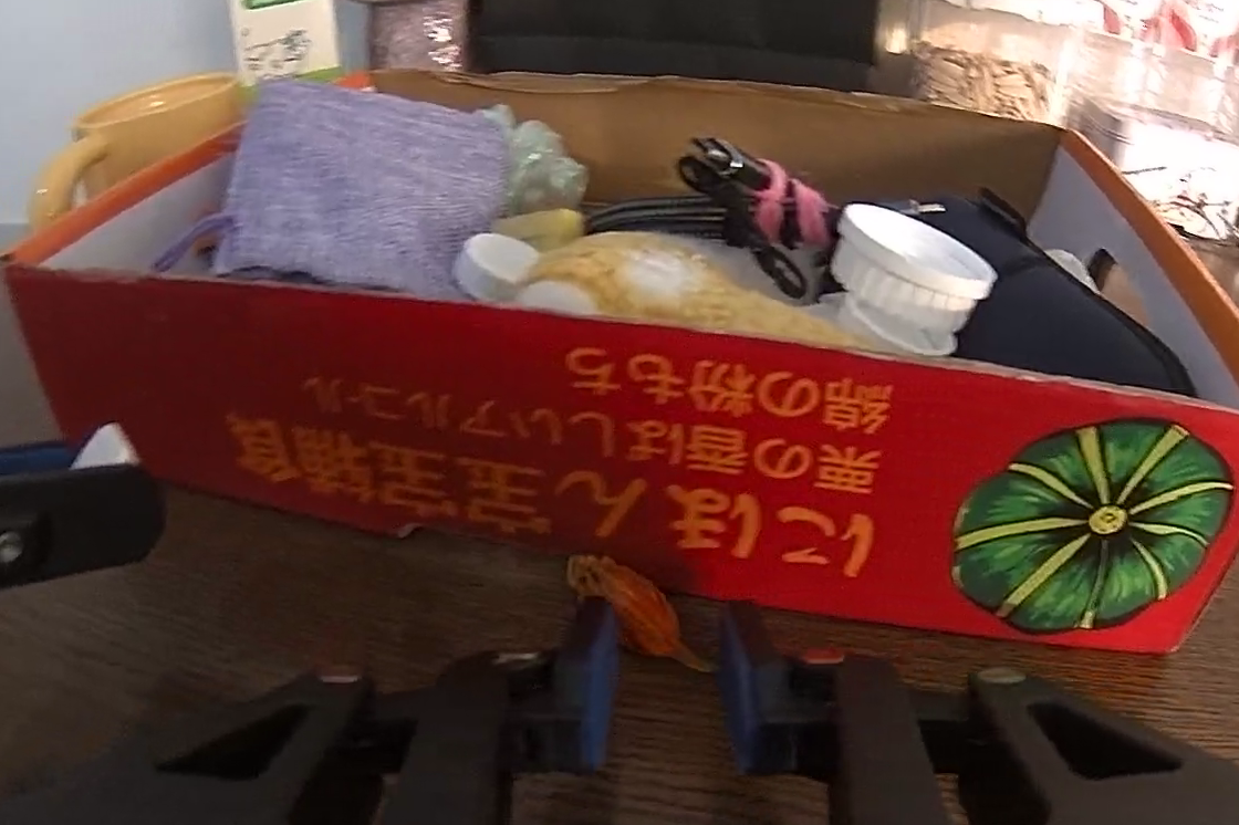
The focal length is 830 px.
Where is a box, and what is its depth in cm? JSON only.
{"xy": [773, 473], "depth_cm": 15.8}
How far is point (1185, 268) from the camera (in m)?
0.19
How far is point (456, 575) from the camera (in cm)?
18.9
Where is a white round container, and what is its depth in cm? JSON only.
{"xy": [908, 279], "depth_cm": 19.0}
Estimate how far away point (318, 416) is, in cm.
17.6
